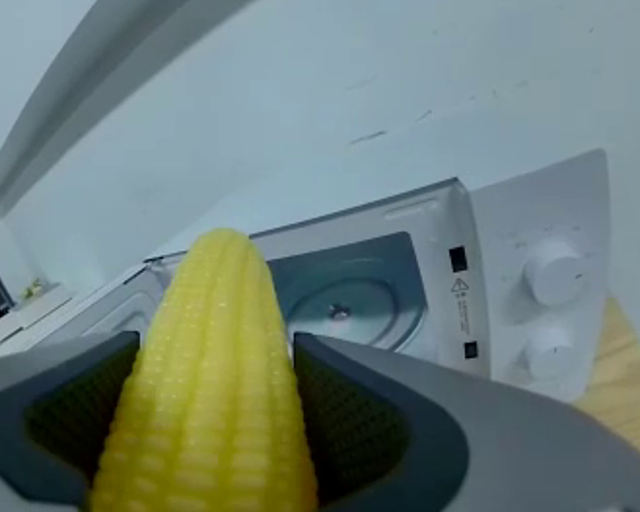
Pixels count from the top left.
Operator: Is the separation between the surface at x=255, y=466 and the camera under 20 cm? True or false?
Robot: true
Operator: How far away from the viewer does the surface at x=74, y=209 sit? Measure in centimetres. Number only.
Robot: 91.9
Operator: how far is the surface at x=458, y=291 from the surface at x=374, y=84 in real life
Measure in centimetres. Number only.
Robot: 41.4
